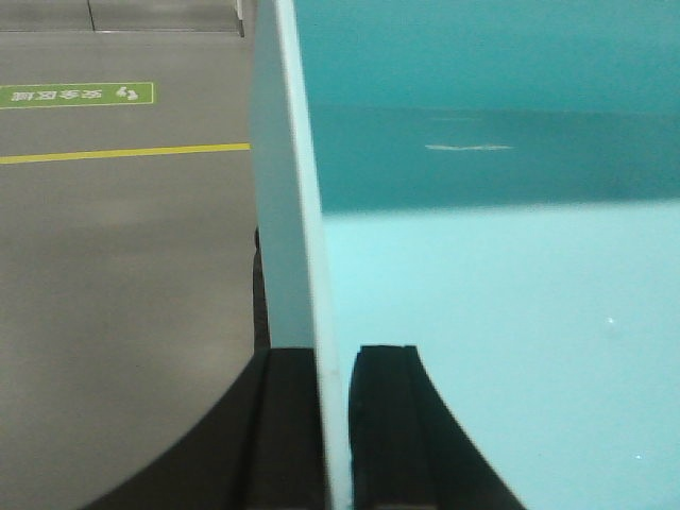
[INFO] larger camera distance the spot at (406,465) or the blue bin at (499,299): The blue bin at (499,299)
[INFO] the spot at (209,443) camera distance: 8 cm
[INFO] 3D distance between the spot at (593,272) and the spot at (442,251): 7 cm
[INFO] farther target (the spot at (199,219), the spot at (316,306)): The spot at (199,219)
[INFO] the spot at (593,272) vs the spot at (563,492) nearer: The spot at (563,492)
